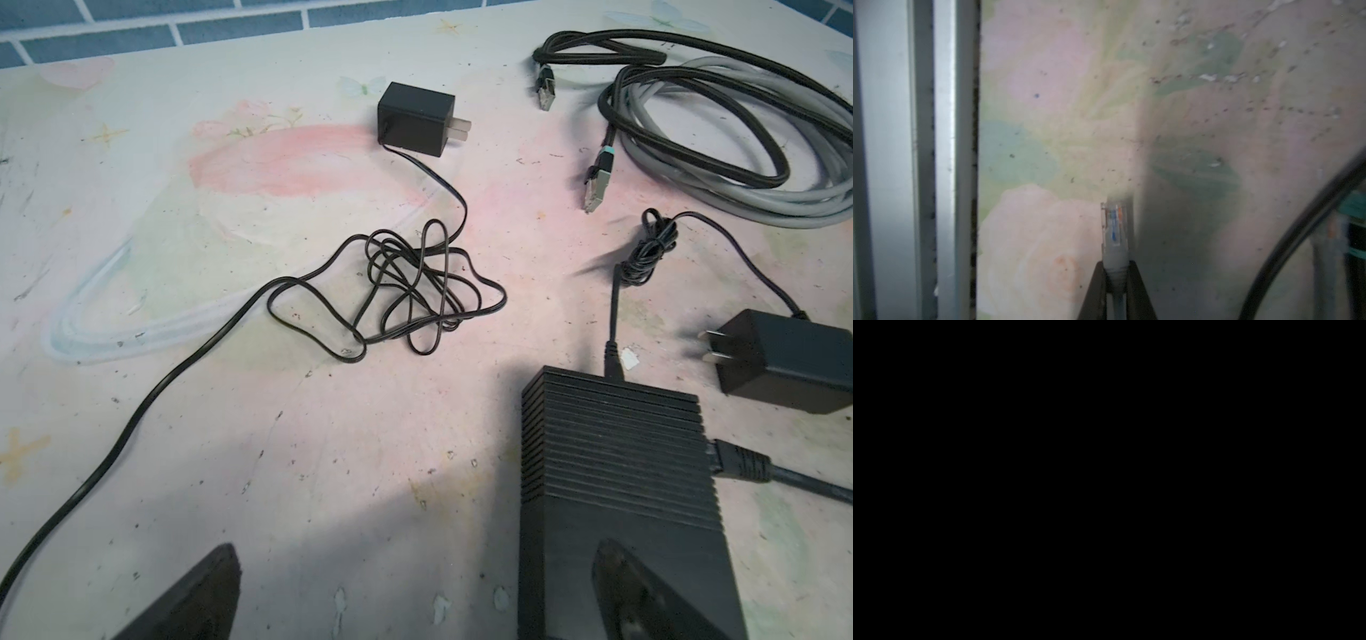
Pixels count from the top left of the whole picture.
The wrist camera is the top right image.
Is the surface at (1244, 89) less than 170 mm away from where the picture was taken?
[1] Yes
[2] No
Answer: [1]
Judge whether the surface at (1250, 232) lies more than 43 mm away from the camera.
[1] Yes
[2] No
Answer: [1]
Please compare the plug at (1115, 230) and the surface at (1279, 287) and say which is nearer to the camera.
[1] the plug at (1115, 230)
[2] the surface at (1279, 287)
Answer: [1]
